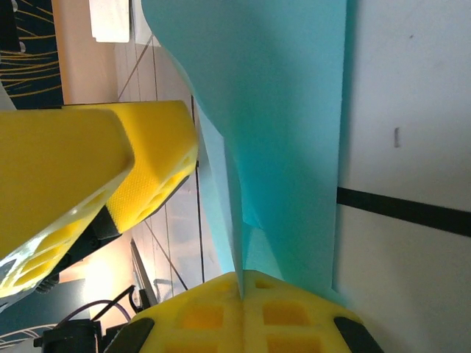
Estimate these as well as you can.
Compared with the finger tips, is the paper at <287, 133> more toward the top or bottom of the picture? The paper at <287, 133> is closer to the top edge than the finger tips.
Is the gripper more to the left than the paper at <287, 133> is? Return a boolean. True
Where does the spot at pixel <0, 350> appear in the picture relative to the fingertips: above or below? In the picture, the spot at pixel <0, 350> is below the fingertips.
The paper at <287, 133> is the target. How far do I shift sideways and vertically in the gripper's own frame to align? Go 12 mm right and 48 mm up.
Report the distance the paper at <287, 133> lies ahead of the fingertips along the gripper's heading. 8 mm in the pointing direction.
